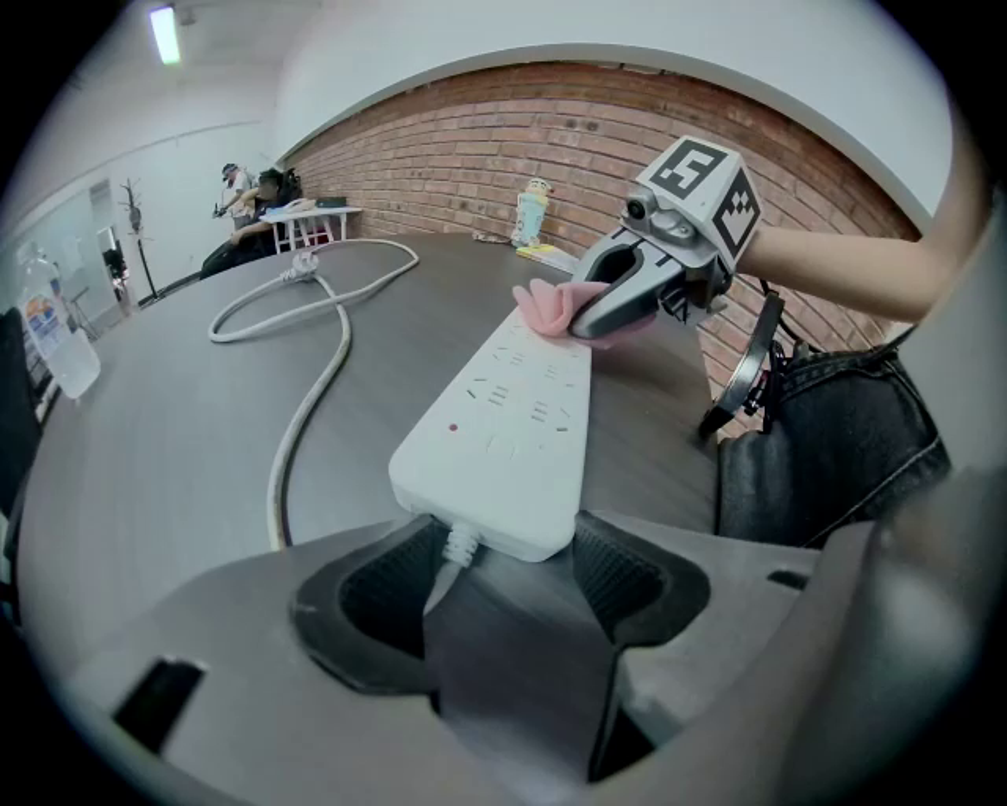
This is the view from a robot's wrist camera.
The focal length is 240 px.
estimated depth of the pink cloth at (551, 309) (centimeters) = 19.2
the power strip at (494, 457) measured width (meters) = 0.083
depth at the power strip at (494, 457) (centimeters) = 10.7
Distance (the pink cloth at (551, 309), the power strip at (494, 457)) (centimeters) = 14.1
